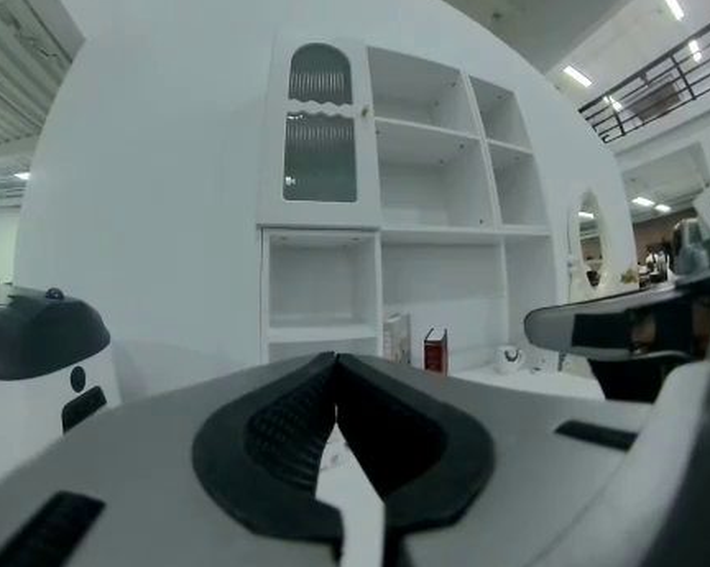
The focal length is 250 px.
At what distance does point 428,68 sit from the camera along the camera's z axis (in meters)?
0.703

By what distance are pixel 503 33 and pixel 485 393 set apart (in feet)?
19.092

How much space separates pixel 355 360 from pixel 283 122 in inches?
25.08

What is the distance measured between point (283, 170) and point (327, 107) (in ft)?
0.750

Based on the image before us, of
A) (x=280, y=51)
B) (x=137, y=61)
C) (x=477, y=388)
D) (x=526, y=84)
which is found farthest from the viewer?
(x=526, y=84)

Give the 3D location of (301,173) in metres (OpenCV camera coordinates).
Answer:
(-0.128, -0.264, 0.547)

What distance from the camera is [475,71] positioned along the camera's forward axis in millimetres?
1022

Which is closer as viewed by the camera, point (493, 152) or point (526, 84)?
point (493, 152)

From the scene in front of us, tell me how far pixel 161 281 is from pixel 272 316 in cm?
40.0

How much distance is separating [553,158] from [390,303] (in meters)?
1.360

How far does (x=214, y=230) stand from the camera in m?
0.746

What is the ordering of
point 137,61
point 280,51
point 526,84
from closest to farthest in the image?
1. point 280,51
2. point 137,61
3. point 526,84

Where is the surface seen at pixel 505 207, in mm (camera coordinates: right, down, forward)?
(673, -309, 983)

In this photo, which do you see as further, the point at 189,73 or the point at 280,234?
the point at 189,73

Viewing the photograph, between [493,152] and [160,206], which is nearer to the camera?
[160,206]

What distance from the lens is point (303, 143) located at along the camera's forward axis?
1.791ft

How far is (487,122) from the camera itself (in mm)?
953

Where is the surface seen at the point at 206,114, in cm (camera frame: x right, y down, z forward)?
(-57.1, -62.9, 70.5)

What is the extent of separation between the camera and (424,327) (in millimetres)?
940

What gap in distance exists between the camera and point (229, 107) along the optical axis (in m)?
0.725

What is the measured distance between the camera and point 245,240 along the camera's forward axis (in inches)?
30.45

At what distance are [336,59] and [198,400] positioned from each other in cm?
86.6

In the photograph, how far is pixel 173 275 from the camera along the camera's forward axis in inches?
28.25
